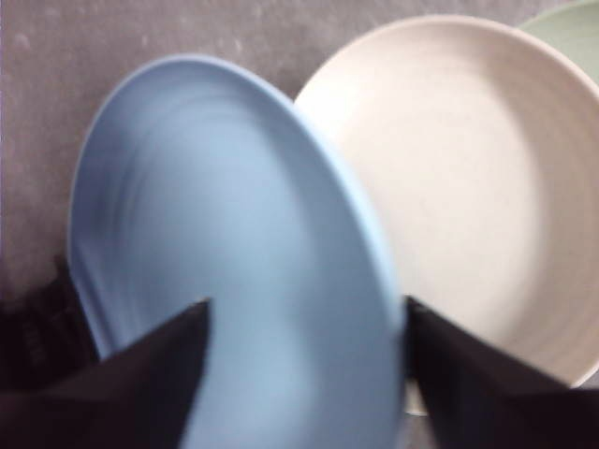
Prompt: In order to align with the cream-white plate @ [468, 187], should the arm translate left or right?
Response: right

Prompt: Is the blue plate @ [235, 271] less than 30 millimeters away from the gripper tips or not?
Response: no

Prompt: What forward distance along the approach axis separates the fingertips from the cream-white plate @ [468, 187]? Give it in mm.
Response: about 101 millimeters

